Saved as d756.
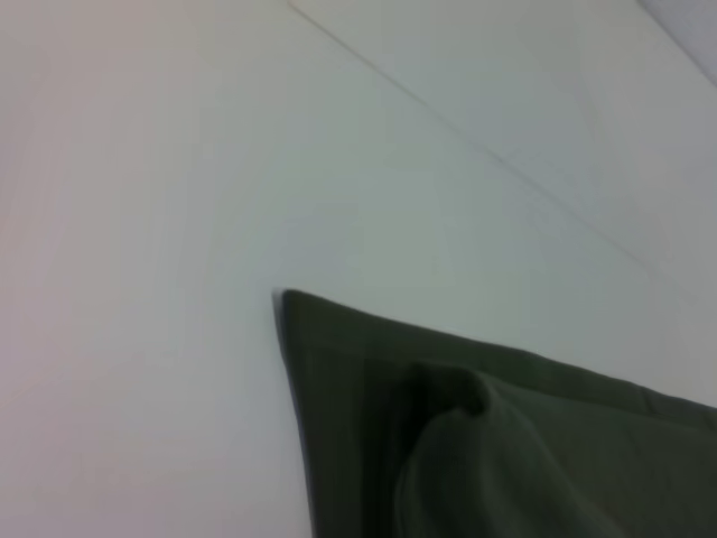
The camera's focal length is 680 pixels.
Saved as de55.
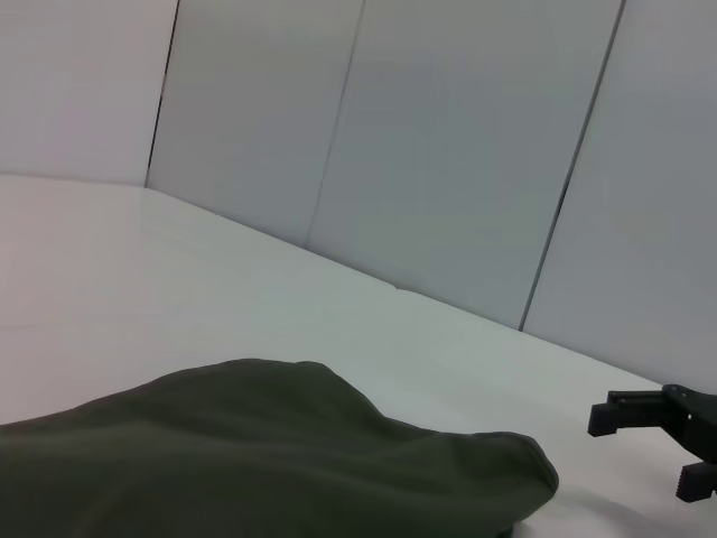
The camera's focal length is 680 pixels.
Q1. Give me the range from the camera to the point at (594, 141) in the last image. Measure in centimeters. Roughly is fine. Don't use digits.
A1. eighty-five centimetres

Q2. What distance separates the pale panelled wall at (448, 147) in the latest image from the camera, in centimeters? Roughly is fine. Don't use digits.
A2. ninety-six centimetres

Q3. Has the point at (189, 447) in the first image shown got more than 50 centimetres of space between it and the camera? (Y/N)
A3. N

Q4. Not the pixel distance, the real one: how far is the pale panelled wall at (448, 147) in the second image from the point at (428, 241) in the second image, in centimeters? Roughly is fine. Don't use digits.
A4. fourteen centimetres

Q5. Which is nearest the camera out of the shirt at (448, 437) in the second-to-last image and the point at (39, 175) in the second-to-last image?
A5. the point at (39, 175) in the second-to-last image

